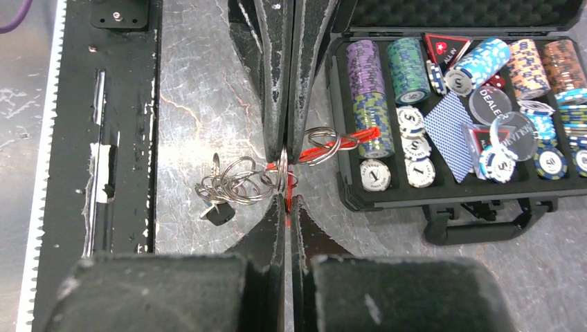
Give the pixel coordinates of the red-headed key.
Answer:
(288, 197)

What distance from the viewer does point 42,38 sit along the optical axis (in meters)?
0.38

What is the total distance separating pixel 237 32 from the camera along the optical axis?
14.4 cm

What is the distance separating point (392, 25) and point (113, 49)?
36.0cm

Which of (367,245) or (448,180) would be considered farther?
(367,245)

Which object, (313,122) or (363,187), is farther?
(313,122)

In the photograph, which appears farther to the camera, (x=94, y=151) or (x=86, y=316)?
(x=94, y=151)

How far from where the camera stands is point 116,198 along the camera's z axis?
1.140 feet

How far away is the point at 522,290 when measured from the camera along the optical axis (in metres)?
0.37

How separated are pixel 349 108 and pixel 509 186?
0.656ft

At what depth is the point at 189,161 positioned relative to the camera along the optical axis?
0.36 m

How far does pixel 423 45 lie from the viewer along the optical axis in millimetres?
367

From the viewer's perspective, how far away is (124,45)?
387mm

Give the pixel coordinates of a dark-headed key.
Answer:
[220,213]

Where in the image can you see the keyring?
(283, 171)

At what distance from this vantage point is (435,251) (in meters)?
0.37

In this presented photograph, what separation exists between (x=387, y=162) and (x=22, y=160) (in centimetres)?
42.4

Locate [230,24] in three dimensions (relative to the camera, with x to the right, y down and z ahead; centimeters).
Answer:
(-3.0, -7.0, 14.6)

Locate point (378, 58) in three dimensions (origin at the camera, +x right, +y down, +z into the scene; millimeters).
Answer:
(102, -127, 349)
